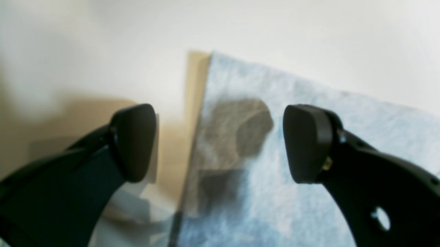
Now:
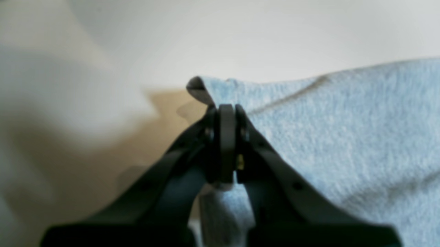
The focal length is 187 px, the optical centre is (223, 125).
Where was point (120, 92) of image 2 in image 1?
[107, 90]
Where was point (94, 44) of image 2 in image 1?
[84, 19]
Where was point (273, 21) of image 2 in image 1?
[298, 65]
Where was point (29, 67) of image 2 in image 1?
out of view
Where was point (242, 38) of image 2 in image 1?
[264, 72]
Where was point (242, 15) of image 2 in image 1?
[270, 47]
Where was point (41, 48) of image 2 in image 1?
[5, 0]
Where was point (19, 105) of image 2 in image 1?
out of view
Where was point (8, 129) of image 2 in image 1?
out of view
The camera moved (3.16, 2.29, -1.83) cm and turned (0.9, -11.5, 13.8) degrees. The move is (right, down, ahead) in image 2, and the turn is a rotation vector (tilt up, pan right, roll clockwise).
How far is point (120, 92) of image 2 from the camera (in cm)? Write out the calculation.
Same point in image 1: (107, 90)
Lens distortion: small
With the camera's turn undone = (107, 90) rotated by (-0.9, 11.5, -13.8) degrees = (150, 118)
Shift in x = 150 − 120 = 30 px
Pixels from centre = 150 − 223 = -73 px
Depth = (focal length × move right − pixels from centre × move ahead) / shift = (187 × 3.16 − (-73) × (-1.83)) / 30 = (590.92 − 133.59) / 30 = 457.33 / 30 = 15.2 cm
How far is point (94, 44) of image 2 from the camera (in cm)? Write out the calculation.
Same point in image 1: (84, 19)
Lens distortion: small
With the camera's turn undone = (84, 19) rotated by (-0.9, 11.5, -13.8) degrees = (119, 63)
Shift in x = 119 − 94 = 25 px
Pixels from centre = 119 − 223 = -104 px
Depth = (focal length × move right − pixels from centre × move ahead) / shift = (187 × 3.16 − (-104) × (-1.83)) / 25 = (590.92 − 190.32) / 25 = 400.6 / 25 = 16.0 cm
